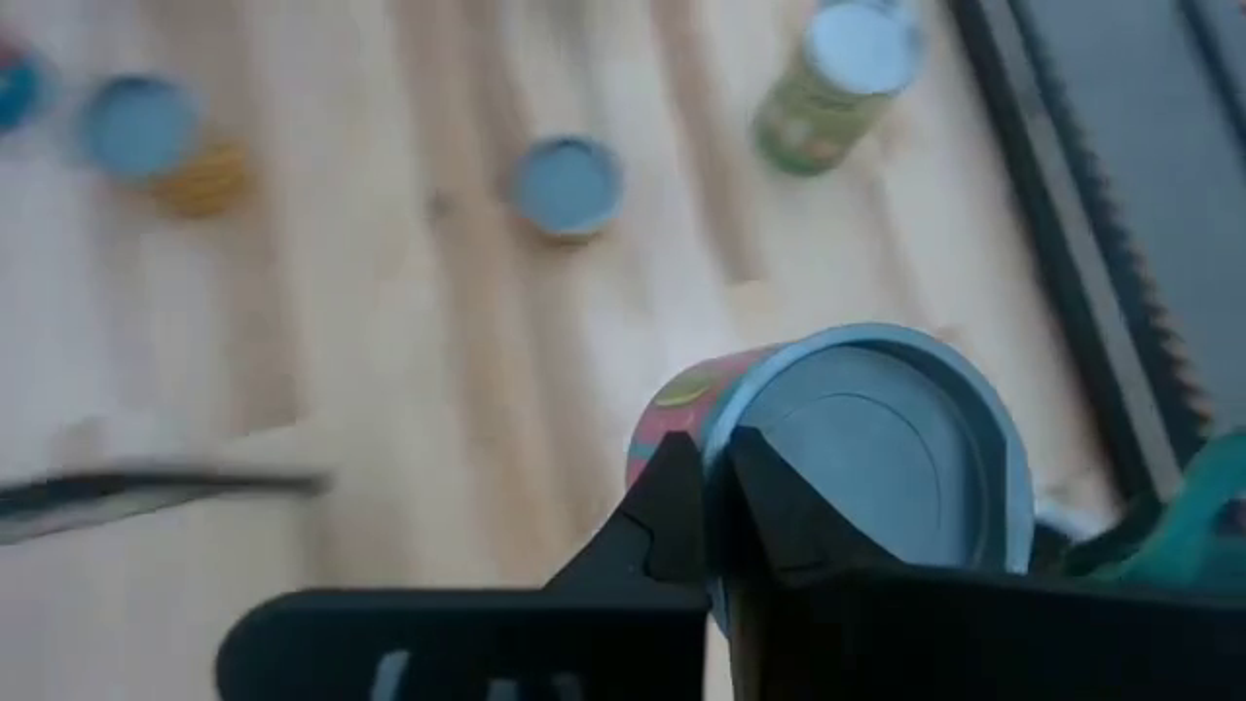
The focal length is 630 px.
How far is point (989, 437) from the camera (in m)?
0.123
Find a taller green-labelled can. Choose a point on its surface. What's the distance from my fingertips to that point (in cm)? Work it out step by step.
Where the fingertips would meet: pixel (694, 460), depth ≈ 10.9 cm
Taller green-labelled can: pixel (859, 57), depth ≈ 34.5 cm
Forward = object depth - fingertip depth = 34.5 - 10.9 = 23.6 cm
Right of the fingertips ≈ 11.4 cm
Down from the fingertips ≈ -18.2 cm
Distance = √(forward² + right² + down²) = √(23.6² + 11.4² + (-18.2)²) = 31.9 cm
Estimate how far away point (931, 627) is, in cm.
3.8
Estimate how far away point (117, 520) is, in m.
0.352
